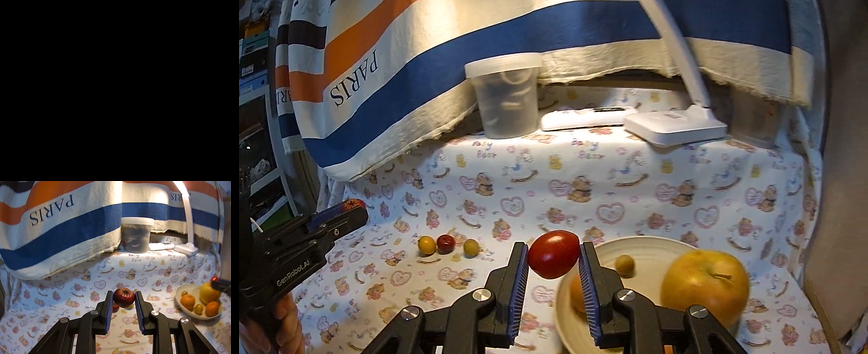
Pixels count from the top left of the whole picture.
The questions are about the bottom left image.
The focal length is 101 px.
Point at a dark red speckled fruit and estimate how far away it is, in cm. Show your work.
Location: (123, 300)
Edge pixels: (115, 290), (131, 304)
Size in pixels = √((131 − 115)² + (304 − 290)²) = 21 px
True size ≈ 2.4 cm
Distance = focal length × true size ÷ size in pixels = 101 × 2.4 ÷ 21 = 11.5 cm
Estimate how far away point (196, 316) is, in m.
0.19
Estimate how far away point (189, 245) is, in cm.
37.0
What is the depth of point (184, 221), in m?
0.34
